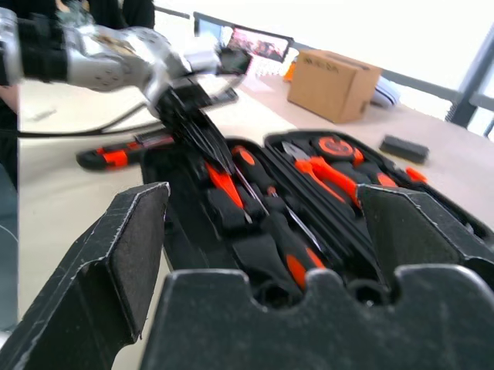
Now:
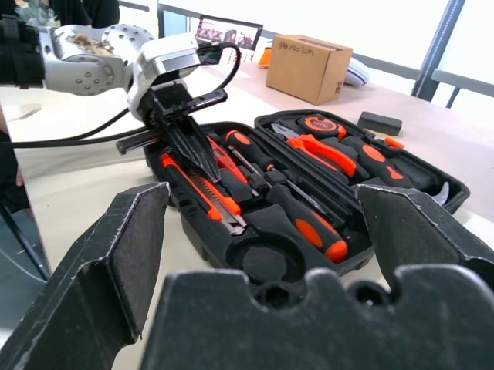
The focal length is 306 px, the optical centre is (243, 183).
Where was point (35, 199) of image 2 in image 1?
[24, 204]
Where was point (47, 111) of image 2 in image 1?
[60, 114]
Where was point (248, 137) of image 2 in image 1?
[253, 156]
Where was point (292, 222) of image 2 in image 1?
[281, 258]
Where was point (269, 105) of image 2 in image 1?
[286, 121]
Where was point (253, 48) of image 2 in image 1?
[282, 61]
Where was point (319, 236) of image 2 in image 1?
hidden
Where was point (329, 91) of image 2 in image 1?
[352, 110]
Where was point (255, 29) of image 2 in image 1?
[286, 42]
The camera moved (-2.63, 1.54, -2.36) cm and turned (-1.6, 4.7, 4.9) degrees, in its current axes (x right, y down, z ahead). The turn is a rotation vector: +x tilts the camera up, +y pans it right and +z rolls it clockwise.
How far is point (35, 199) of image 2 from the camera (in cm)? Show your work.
Match in image 1: (24, 204)
Lens distortion: small
With the camera's turn undone = (24, 204) rotated by (1.6, -4.7, -4.9) degrees = (-13, 217)
Parallax in x = -13 - 35 = -48 px
Pixels from centre = -13 - 243 = -256 px
Depth = (focal length × move right - pixels from centre × move ahead) / parallax = (306 × (-2.63) - (-256) × (-2.36)) / (-48) = (-804.78 - 604.16) / (-48) = -1408.94 / (-48) = 29.4 cm
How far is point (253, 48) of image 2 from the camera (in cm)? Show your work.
Match in image 1: (282, 61)
Lens distortion: small
With the camera's turn undone = (282, 61) rotated by (1.6, -4.7, -4.9) degrees = (246, 50)
Parallax in x = 246 - 253 = -7 px, too small to triangulate
Estimated depth ≈ 99.5 cm
